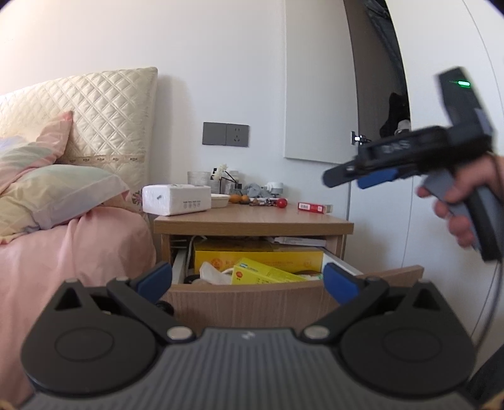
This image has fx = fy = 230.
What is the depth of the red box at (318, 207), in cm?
64.4
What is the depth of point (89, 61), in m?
0.65
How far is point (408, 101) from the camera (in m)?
0.83
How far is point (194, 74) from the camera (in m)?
0.78
